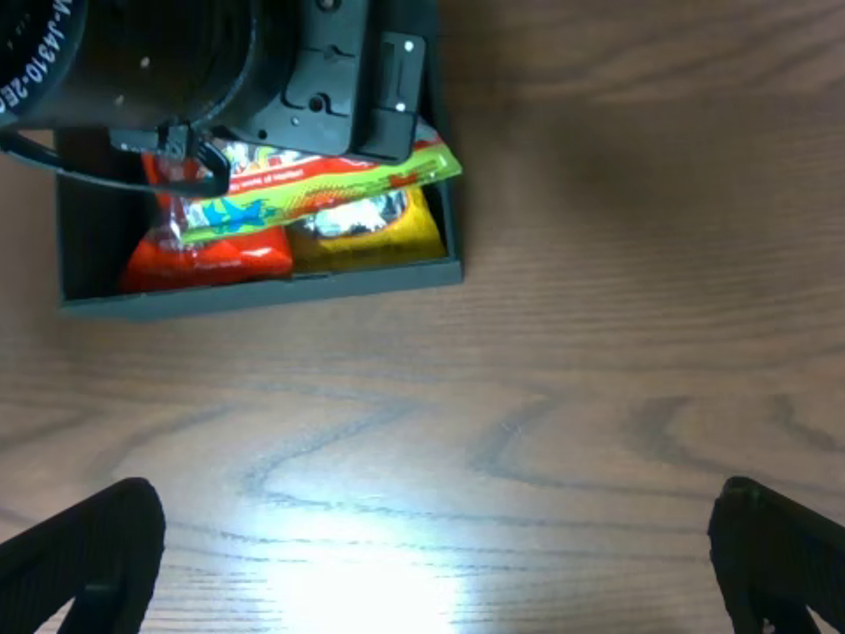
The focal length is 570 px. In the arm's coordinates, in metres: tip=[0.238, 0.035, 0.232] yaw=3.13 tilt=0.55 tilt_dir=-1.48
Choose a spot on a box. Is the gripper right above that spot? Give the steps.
Box: pixel (106, 213)
Spot straight below the gripper: (458, 423)
Error right in the picture ≈ -0.196 m
Error up in the picture ≈ 0.116 m
Picture right, in the arm's axes = (cos(yaw), sin(yaw)) = (cos(3.13), sin(3.13)) = (-1.000, 0.012)
Picture up, in the arm's axes = (-sin(yaw), cos(yaw)) = (-0.012, -1.000)
Move = error right * picture right + error up * picture up = -0.196 * (-1.000, 0.012) + 0.116 * (-0.012, -1.000) = (0.195, -0.118) m
Target = tip + move = (0.238, 0.035) + (0.195, -0.118) = (0.433, -0.083) m
Length of the move = sqrt(0.195^2 + (-0.118)^2) = 0.228 m
Lined up (within 0.02 m)? 0.228 >= 0.02, so no
